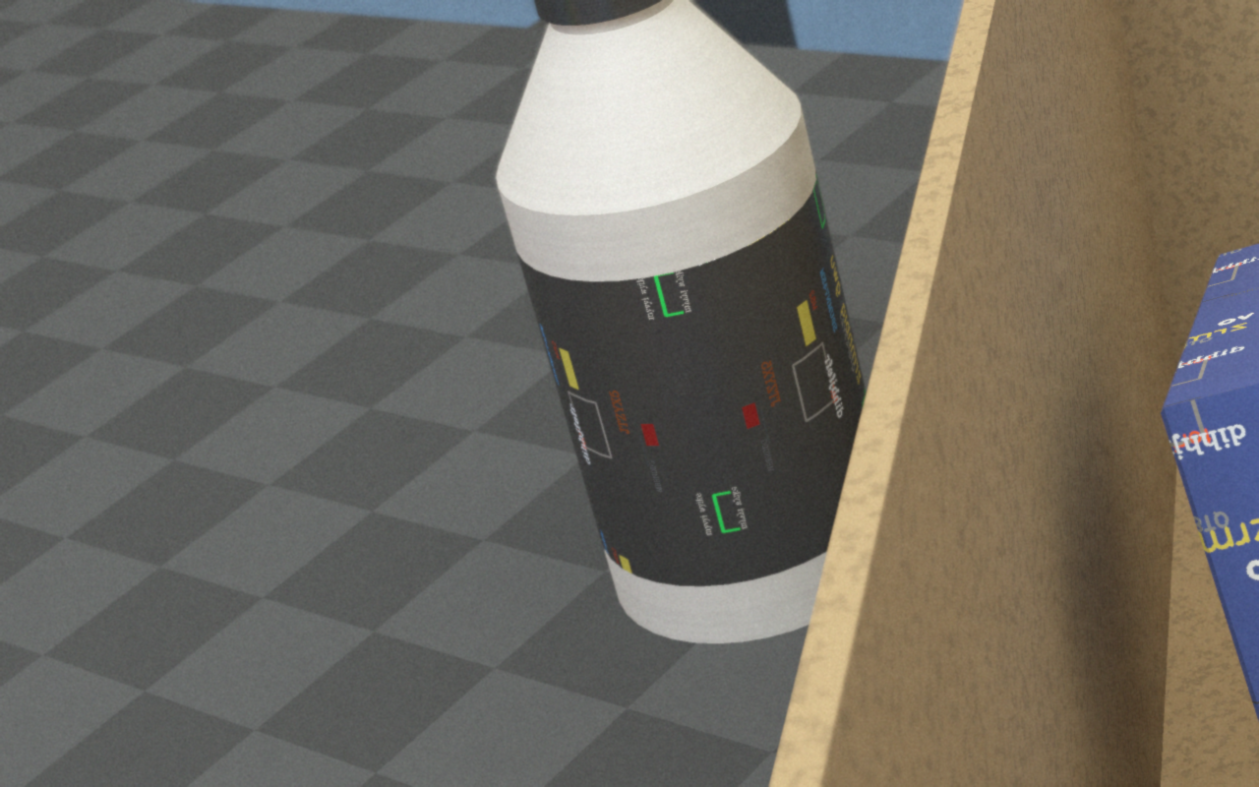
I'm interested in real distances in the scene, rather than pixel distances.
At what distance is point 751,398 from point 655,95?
6.6 cm

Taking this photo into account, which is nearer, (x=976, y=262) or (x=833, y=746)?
(x=833, y=746)

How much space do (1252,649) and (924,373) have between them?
0.315 feet

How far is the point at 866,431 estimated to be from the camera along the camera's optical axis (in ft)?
0.902

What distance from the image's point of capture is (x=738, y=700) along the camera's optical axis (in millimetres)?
530

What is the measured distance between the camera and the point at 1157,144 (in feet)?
1.822

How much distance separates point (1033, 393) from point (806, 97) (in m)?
0.435

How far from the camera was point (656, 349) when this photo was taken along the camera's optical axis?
1.686 ft

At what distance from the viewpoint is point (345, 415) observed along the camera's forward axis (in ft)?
2.240

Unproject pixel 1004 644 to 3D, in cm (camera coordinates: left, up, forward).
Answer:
(-4.7, -3.2, 32.4)

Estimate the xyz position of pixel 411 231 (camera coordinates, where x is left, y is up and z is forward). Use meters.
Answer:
(0.066, 0.049, 0.777)

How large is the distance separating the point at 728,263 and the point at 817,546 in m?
0.070

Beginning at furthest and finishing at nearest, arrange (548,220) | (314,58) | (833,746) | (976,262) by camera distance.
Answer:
(314,58) > (548,220) > (976,262) > (833,746)

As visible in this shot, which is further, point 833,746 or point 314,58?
point 314,58

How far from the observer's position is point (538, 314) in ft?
1.746

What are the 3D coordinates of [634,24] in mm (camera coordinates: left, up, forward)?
(-1, 72, 501)

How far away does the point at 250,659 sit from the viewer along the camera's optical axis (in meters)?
0.589

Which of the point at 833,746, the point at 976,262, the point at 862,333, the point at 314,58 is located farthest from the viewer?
the point at 314,58

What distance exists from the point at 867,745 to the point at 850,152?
0.519 m

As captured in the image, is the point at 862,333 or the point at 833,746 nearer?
the point at 833,746

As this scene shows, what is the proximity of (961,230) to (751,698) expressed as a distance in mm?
223

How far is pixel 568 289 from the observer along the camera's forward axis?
0.515 m

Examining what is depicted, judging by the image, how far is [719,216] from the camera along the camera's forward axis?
0.502 meters
